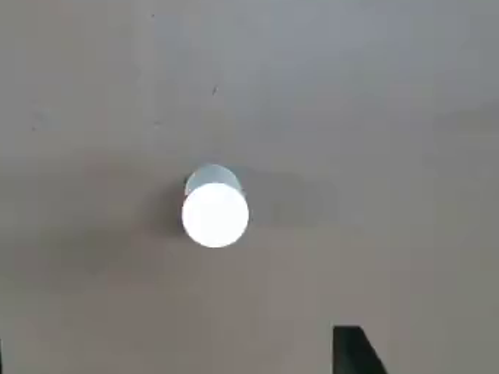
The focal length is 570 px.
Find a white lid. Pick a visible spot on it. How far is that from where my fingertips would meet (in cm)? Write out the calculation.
Where the fingertips would meet: pixel (171, 331), depth ~ 15.6 cm
White lid: pixel (216, 211), depth ~ 46.6 cm
Forward = object depth - fingertip depth = 46.6 - 15.6 = 31.0 cm
Right of the fingertips ~ 2.0 cm
Down from the fingertips ~ 1.0 cm
Distance = sqrt(forward**2 + right**2 + down**2) = sqrt(31.0**2 + 2.0**2 + 1.0**2) = 31.1 cm
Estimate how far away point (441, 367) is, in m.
0.621
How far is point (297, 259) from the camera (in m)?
0.612
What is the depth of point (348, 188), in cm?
60.5
